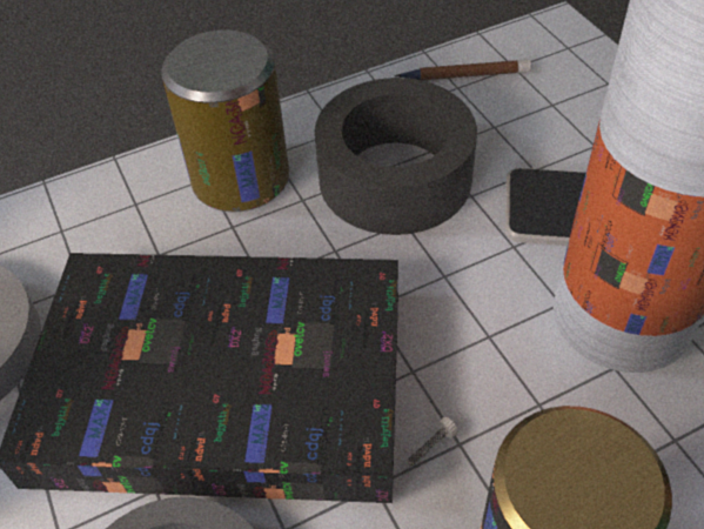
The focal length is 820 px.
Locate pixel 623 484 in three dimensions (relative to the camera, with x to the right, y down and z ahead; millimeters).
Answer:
(113, 92, 342)

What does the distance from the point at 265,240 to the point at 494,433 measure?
0.692ft

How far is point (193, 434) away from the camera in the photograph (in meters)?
0.448

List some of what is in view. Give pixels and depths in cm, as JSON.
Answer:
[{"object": "book", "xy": [213, 380], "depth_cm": 47.0}, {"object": "can", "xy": [228, 119], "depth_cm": 52.7}, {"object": "bolt", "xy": [443, 432], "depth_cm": 47.4}]

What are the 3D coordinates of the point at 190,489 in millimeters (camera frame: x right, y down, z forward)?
(-89, 125, 457)

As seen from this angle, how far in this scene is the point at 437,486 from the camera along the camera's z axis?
46.1 cm

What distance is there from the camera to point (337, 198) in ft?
1.892

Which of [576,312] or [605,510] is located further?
[576,312]

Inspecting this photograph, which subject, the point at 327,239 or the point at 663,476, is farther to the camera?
the point at 327,239

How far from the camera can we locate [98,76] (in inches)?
75.22

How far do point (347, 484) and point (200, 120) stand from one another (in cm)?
24.7

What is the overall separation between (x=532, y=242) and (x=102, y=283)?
11.32 inches

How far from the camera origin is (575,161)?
619 millimetres

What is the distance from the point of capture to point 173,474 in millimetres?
442

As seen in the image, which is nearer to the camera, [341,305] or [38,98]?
[341,305]

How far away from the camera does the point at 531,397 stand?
0.494 meters

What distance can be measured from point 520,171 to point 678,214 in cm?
21.7

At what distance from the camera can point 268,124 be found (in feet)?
1.806
